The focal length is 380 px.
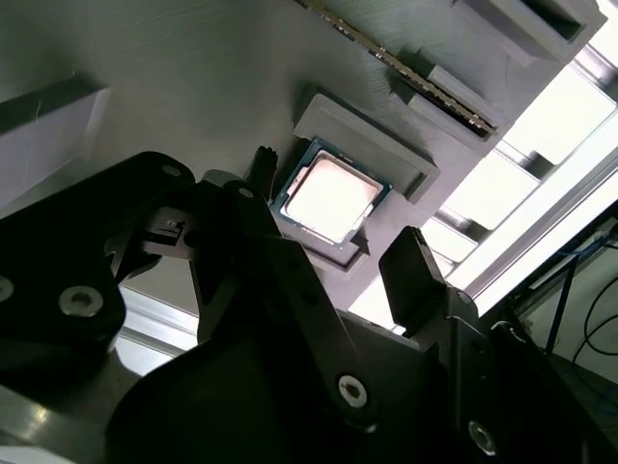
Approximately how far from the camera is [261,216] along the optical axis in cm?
10.5

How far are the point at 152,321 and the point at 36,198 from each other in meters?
0.090

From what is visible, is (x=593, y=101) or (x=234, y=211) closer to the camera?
(x=234, y=211)

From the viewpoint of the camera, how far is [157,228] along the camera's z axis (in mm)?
99

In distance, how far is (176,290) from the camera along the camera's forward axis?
7.82 inches

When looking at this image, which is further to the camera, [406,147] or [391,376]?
[406,147]

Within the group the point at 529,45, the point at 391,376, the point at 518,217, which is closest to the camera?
the point at 391,376

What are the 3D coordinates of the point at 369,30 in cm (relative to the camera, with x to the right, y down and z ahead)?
(2.1, -7.0, 13.3)

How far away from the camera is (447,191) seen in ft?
0.543

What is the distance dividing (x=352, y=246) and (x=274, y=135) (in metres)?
0.059

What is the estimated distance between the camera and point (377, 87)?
0.468ft

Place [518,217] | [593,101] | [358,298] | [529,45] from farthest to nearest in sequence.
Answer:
[358,298], [518,217], [593,101], [529,45]

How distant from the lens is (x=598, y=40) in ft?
0.461

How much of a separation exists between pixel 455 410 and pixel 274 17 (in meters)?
0.129

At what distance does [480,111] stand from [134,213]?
109 mm

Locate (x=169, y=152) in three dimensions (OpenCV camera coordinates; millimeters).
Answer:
(-57, -32, 157)

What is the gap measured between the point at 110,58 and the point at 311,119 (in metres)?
0.077

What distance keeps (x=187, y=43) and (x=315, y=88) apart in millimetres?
48

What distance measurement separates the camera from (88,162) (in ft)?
0.528

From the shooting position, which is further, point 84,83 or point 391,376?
point 84,83

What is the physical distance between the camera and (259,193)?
11.6cm

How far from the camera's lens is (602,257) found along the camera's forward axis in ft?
3.482

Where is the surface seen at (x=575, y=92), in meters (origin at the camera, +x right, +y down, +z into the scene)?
(0.106, -0.055, 0.150)
